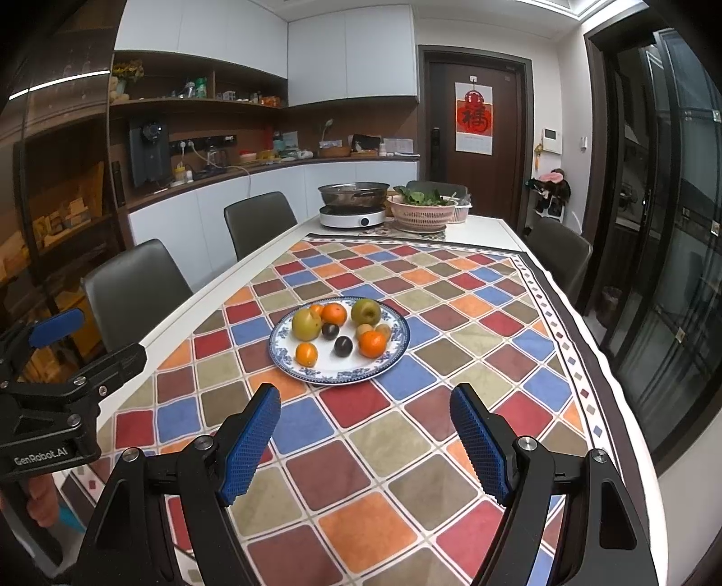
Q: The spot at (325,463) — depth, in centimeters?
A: roughly 25.9 cm
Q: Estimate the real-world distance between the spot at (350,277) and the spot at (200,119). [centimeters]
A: roughly 169.5 cm
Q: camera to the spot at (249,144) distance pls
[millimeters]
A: roughly 1826 mm
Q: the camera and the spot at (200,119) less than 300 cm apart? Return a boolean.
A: true
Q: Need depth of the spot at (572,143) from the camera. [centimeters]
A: roughly 140.7 cm
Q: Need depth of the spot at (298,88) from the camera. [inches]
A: roughly 64.3 in
